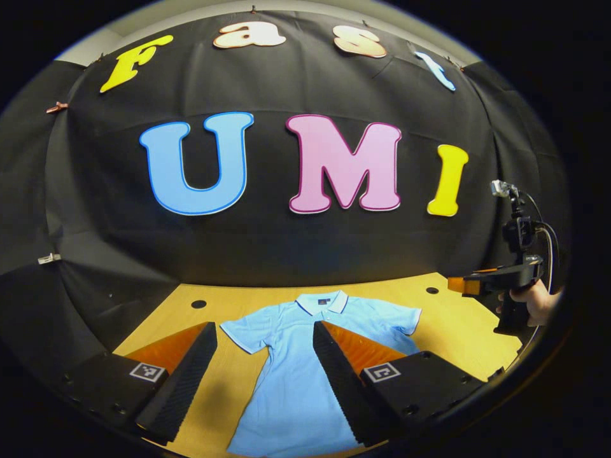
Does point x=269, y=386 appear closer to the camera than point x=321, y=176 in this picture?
Yes.

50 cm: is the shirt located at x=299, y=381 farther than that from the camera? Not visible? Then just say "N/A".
No.

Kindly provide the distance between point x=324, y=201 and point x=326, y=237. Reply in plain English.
The vector from point x=324, y=201 to point x=326, y=237 has a length of 12.6 cm.

